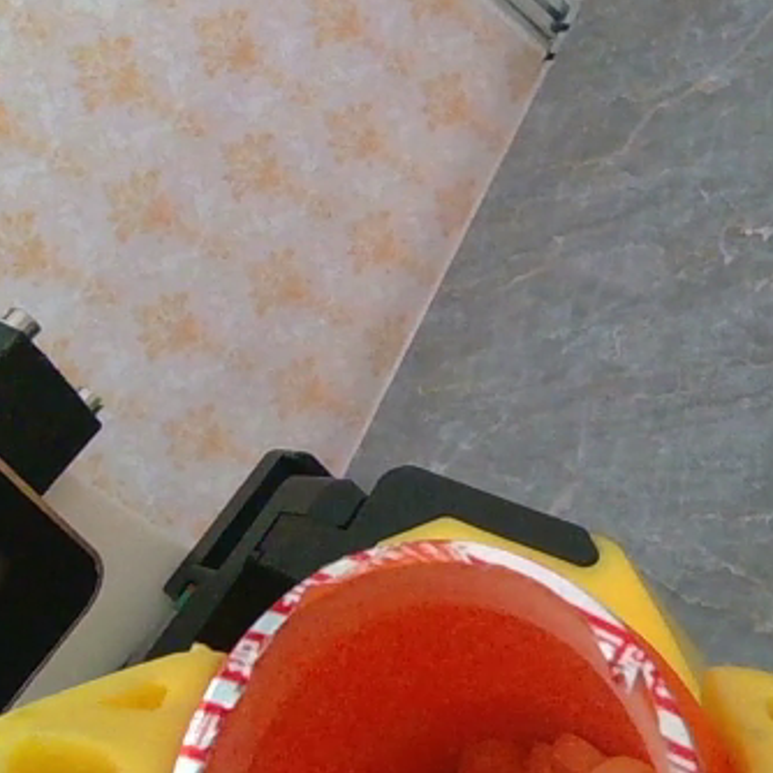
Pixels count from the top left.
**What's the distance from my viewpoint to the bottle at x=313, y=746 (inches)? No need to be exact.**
3 in

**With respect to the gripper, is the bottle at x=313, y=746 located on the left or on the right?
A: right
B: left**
B

